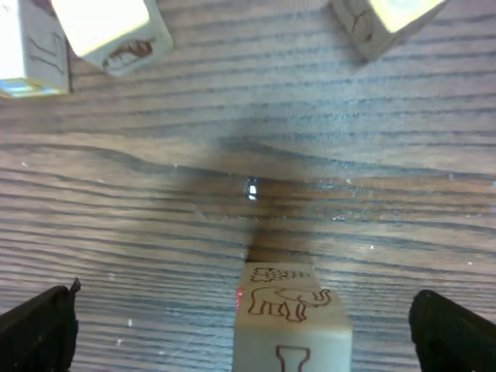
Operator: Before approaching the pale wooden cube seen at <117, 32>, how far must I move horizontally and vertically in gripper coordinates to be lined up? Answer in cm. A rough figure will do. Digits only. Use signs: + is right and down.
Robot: -5, -7
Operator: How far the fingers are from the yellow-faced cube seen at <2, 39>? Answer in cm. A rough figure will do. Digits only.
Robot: 13
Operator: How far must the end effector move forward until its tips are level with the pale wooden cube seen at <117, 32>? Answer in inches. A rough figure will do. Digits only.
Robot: 2
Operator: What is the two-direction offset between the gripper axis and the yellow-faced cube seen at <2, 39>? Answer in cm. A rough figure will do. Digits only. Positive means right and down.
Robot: -9, -7
